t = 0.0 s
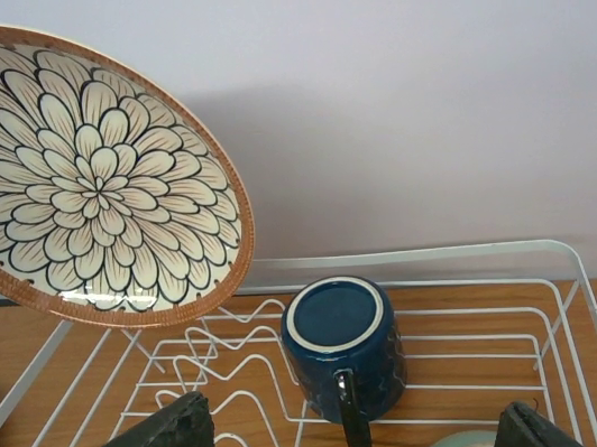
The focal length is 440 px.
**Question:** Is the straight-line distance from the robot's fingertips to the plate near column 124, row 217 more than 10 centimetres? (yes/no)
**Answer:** yes

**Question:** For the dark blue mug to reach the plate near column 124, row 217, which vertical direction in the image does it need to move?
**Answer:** up

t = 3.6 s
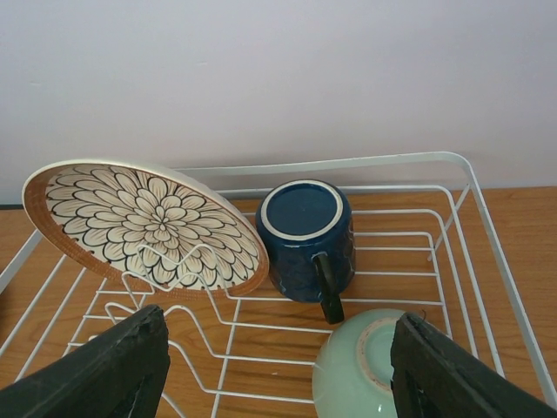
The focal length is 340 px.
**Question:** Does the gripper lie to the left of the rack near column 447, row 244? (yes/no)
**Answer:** yes

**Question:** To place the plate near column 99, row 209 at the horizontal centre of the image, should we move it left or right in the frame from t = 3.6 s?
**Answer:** right

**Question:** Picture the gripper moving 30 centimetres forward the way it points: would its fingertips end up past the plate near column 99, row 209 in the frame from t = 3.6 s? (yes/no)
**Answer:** yes

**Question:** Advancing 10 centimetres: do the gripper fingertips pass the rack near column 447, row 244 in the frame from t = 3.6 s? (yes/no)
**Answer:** no

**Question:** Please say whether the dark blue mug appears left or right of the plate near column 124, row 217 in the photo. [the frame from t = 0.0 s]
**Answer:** right

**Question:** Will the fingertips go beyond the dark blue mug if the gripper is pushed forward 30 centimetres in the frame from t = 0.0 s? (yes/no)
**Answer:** yes

